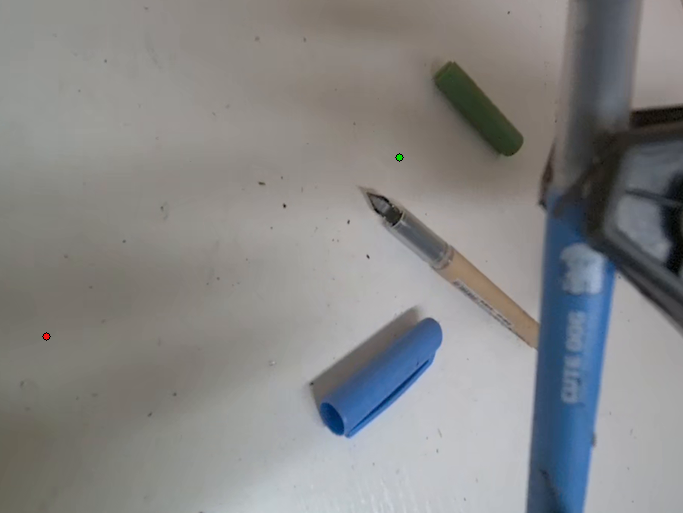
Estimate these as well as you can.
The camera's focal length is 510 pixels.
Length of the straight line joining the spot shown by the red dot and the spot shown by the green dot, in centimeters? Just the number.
14.1
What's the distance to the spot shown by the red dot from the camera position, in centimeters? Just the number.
12.9
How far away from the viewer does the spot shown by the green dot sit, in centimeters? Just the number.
21.4
